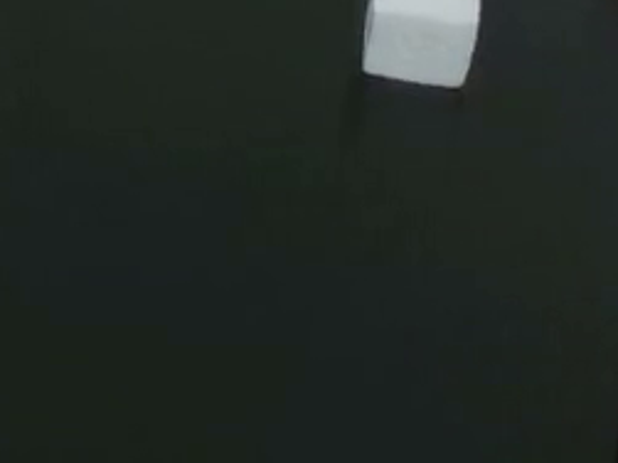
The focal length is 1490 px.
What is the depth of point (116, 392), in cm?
36.9
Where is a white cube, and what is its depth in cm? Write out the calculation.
Pixel: (422, 25)
Edge pixels: (367, 10), (477, 26)
Span in pixels = √((477 - 367)² + (26 - 10)²) = 111 px
Physical span ≈ 3.4 cm
Depth = focal length · physical span / span in pixels = 1490 · 3.4 / 111 = 45.6 cm
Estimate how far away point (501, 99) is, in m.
0.47
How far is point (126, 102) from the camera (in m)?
0.46
